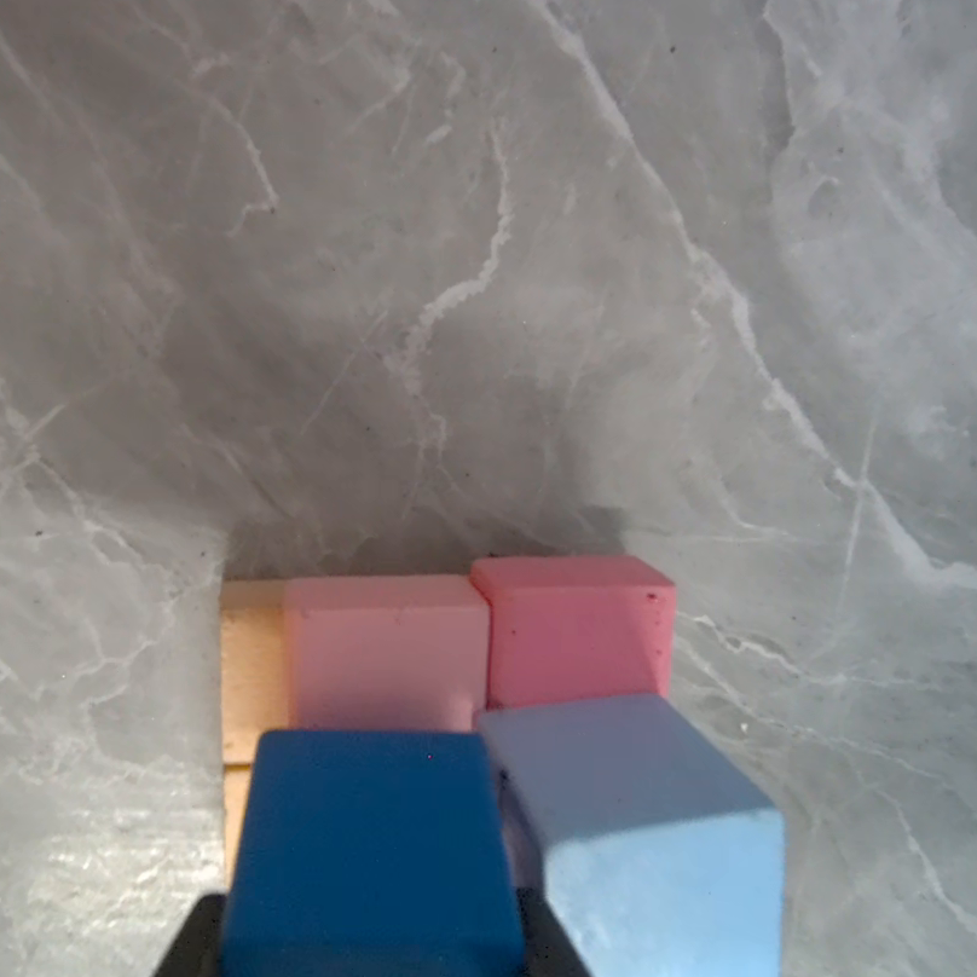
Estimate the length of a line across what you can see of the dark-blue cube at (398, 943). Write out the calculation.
Actual size ~ 2.9 cm
Endpoints: (223, 943), (520, 943)
Size in the image = 520 - 223 = 297 px
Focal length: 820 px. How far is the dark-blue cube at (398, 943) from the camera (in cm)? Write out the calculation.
Depth = focal length * actual size / size in the image = 820 * 2.9 / 297 = 8.0 cm
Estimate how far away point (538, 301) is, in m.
0.14
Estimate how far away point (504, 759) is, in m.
0.11
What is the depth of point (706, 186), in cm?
14.2
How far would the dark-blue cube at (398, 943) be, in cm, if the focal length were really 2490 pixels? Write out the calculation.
Depth = focal length * actual size / size in the image = 2490 * 2.9 / 297 = 24.3 cm
